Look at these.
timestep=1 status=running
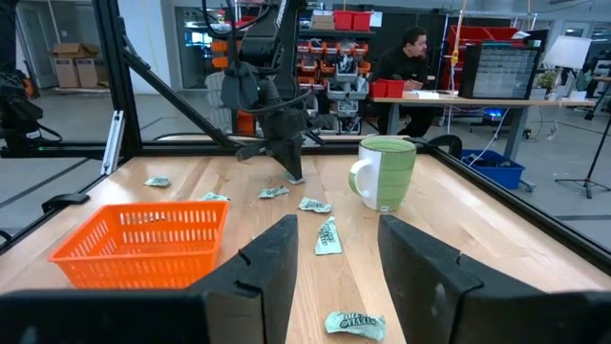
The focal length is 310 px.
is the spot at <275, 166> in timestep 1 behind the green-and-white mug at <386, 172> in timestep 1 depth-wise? yes
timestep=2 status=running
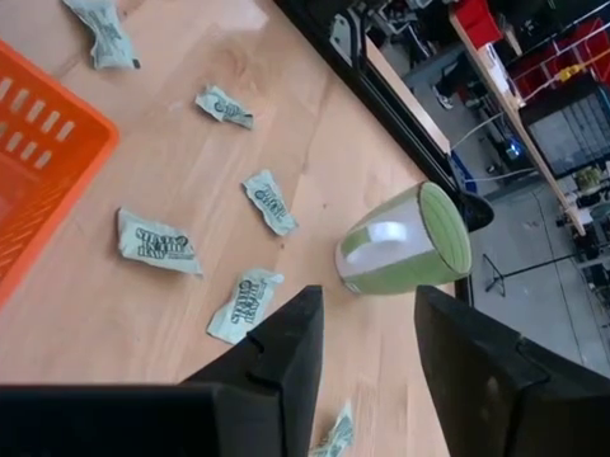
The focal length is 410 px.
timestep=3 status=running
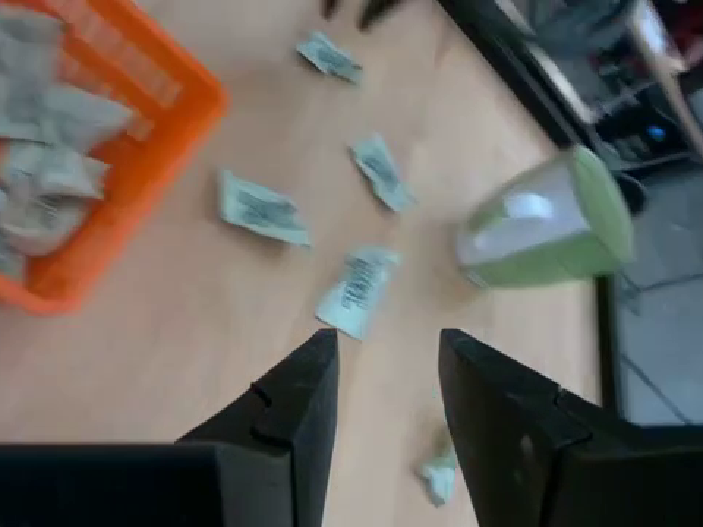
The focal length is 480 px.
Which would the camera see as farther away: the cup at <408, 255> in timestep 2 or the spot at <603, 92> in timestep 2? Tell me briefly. The more distant is the spot at <603, 92> in timestep 2.
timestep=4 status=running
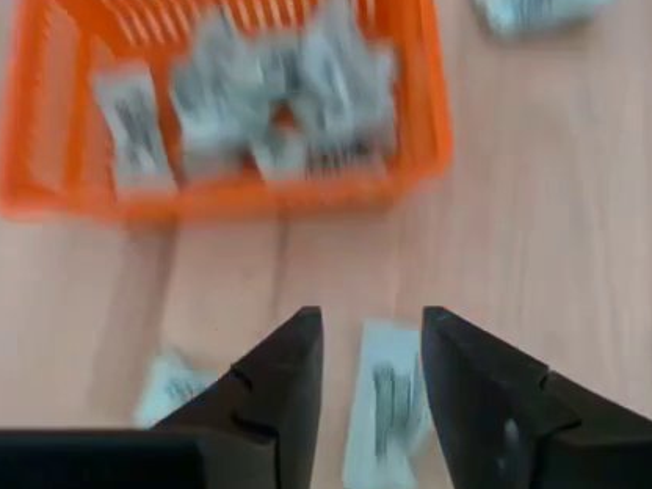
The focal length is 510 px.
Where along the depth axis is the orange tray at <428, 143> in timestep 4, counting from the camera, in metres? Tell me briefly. Roughly 0.159 metres from the viewpoint.
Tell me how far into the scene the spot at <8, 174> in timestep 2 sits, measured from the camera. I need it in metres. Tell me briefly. I'd say 0.213 metres.
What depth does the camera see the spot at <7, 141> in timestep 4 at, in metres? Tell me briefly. Looks like 0.175 metres.
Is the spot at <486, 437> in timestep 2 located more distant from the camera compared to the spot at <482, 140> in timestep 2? no
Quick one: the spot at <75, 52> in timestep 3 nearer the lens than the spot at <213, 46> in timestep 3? yes
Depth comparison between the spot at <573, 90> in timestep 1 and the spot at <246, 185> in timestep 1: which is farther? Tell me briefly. The spot at <573, 90> in timestep 1, it's more distant.
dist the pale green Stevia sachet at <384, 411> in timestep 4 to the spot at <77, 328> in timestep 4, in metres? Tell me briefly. My estimate is 0.132 metres.
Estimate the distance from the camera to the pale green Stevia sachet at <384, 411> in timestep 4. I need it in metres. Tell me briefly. Approximately 0.186 metres.
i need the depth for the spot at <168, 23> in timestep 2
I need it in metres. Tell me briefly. Approximately 0.343 metres.
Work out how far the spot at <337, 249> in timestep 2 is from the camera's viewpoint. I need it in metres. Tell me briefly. Around 0.386 metres.
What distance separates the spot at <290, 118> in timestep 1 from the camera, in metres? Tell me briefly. About 0.528 metres.
